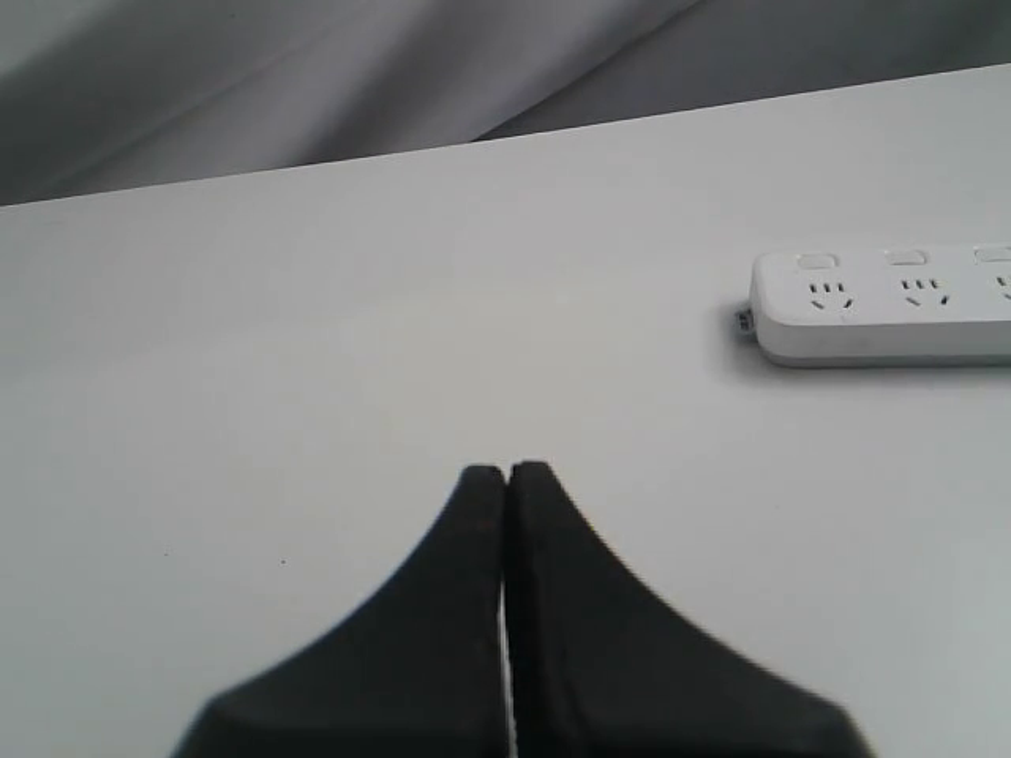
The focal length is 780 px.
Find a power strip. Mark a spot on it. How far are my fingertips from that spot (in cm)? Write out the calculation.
Where the fingertips would meet: pixel (513, 551), depth ≈ 12.0 cm
Power strip: pixel (932, 303), depth ≈ 35.3 cm
Ahead = object depth - fingertip depth = 35.3 - 12.0 = 23.3 cm
Right of the fingertips ≈ 19.2 cm
Down from the fingertips ≈ -5.0 cm
Total distance = sqrt(ahead^2 + right^2 + down^2) = sqrt(23.3^2 + 19.2^2 + (-5.0)^2) = 30.6 cm
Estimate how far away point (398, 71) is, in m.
0.873
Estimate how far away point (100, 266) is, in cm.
57.3
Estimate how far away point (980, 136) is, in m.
0.535
